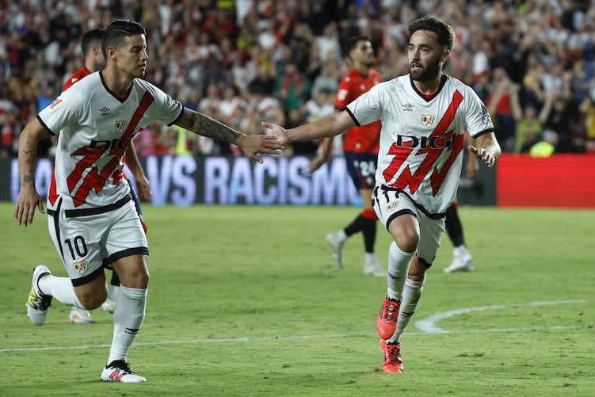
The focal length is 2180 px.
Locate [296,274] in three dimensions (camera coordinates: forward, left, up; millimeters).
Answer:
(25375, 9, -886)

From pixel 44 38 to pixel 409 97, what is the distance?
41.1 metres

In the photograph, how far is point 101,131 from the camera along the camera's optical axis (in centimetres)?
1328

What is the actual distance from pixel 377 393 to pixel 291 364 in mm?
1963

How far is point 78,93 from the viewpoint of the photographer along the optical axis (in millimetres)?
13078

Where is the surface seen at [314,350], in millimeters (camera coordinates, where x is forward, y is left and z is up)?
(15586, -119, -1088)

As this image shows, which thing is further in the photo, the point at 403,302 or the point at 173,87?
the point at 173,87

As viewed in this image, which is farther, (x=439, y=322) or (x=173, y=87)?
(x=173, y=87)

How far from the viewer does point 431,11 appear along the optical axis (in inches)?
2035

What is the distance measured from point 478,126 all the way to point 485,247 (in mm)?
17062

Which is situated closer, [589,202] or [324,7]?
[589,202]

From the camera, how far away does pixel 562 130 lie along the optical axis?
155ft

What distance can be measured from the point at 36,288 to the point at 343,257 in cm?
1430

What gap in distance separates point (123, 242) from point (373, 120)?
2128mm

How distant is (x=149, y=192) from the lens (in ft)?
55.9

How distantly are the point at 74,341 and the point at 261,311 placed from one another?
3675 millimetres

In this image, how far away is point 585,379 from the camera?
13.2m

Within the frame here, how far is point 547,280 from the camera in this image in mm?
24236

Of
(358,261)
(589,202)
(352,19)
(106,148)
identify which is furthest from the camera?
(352,19)

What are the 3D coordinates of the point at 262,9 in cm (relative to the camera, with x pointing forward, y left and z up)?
(5491, 88, 477)

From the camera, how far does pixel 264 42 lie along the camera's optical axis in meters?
53.3

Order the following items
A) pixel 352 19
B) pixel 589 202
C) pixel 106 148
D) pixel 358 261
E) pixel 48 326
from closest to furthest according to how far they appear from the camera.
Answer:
pixel 106 148 → pixel 48 326 → pixel 358 261 → pixel 589 202 → pixel 352 19

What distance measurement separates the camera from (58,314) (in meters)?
19.2
